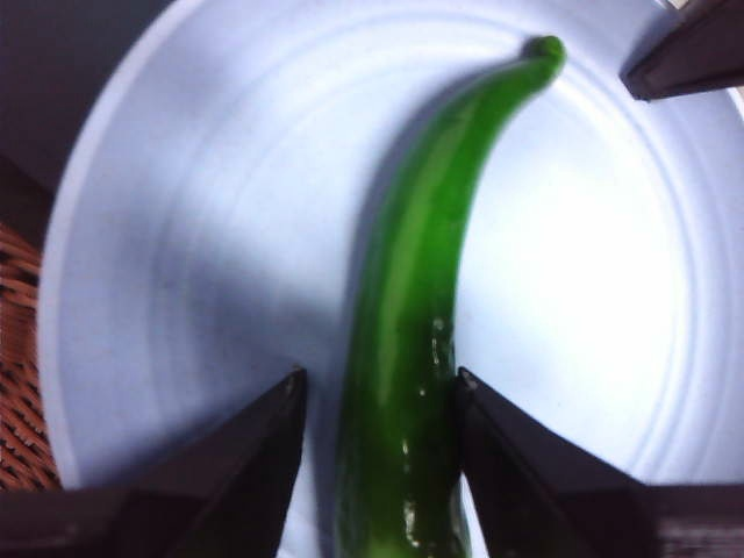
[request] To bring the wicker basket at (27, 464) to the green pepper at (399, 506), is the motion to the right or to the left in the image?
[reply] right
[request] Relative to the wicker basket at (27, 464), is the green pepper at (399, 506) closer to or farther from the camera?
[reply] closer
